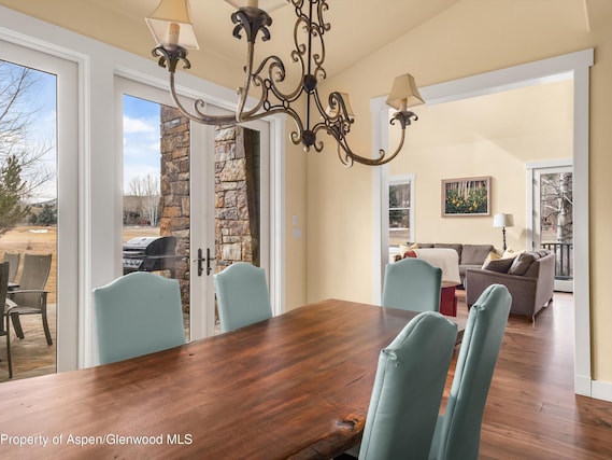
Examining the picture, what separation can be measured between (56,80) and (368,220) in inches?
103

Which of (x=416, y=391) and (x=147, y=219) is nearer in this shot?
(x=416, y=391)

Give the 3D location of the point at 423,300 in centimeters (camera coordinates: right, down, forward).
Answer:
(72, 43, 242)

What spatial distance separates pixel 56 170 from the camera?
7.60 feet

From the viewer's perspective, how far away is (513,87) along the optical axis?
303 cm

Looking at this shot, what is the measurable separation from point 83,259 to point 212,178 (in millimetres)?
1242

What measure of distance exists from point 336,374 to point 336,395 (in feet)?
0.56

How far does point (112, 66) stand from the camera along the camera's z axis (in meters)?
2.49

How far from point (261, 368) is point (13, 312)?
166 centimetres

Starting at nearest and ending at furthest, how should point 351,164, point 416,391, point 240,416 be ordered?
point 416,391
point 240,416
point 351,164

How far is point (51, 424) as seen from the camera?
97 centimetres

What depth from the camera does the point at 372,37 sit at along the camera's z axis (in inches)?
134

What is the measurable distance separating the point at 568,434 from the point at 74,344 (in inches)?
116

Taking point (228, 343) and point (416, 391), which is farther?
point (228, 343)

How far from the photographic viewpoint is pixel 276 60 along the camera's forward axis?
1.54m

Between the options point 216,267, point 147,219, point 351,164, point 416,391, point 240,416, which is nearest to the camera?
point 416,391

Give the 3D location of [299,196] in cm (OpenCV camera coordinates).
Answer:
(-7, -34, 402)

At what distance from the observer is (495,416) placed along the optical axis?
8.12 ft

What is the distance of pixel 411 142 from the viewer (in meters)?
8.44

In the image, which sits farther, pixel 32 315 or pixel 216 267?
pixel 216 267

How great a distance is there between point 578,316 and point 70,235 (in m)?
3.39

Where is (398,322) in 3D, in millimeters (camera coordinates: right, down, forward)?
(472, 473, 2014)

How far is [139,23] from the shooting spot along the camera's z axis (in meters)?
2.64
